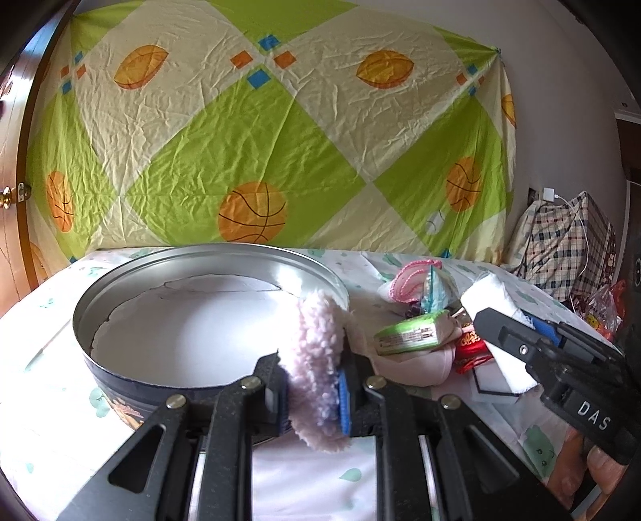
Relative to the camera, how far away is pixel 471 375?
192mm

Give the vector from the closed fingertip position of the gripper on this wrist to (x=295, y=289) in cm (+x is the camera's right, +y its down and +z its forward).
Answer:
(-2.3, -1.5, 19.0)

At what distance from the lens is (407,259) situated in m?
0.558

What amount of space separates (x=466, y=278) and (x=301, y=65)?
58.1 centimetres

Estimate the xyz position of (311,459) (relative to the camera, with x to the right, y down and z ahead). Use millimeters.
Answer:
(-1, 120, 126)

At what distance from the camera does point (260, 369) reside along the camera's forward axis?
87 millimetres

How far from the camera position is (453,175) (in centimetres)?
53.0

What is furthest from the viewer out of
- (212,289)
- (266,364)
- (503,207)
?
(503,207)

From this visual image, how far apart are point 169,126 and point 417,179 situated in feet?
1.883

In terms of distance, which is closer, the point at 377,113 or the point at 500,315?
the point at 500,315

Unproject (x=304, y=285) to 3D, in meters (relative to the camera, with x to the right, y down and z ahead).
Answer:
(-0.011, 0.014, 0.304)

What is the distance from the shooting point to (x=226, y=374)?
0.186 m

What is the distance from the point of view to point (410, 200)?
55.1 cm

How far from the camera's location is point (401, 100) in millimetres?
425

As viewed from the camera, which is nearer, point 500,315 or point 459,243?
point 500,315

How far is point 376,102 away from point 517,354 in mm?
530

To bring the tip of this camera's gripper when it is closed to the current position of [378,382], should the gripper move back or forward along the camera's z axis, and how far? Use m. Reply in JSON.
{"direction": "back", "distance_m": 0.053}

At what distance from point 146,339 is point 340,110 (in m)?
0.510

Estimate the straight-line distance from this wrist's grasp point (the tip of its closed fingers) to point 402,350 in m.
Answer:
0.116

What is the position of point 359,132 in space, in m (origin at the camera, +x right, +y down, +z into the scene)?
(0.098, -0.297, 0.447)

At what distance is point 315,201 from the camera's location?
0.502 meters

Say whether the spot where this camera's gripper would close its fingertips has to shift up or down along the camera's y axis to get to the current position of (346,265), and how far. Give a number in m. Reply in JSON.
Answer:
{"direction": "up", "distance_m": 0.052}

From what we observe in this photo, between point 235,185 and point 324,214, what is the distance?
0.652ft

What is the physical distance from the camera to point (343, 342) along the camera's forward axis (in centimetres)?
9.7

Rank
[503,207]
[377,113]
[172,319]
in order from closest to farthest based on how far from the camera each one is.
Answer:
[172,319] → [377,113] → [503,207]

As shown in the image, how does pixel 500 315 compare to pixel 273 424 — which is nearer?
pixel 273 424

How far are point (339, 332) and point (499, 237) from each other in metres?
0.740
